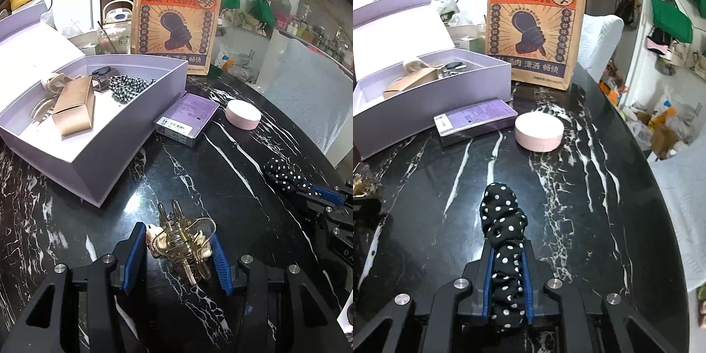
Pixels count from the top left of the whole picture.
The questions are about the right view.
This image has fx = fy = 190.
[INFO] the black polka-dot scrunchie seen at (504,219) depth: 11.5 centimetres
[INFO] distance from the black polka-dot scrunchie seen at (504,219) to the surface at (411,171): 11.7 centimetres
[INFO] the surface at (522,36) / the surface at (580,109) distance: 15.6 centimetres
